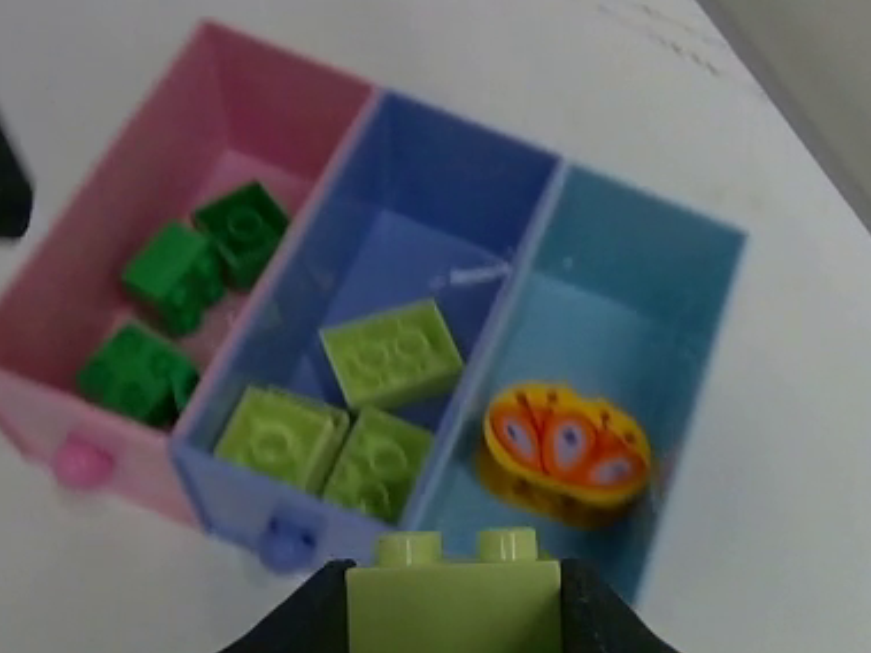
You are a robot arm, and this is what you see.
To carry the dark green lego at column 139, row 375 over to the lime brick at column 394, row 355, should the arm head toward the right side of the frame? yes
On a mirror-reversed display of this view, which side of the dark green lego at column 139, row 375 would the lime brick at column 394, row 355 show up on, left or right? left
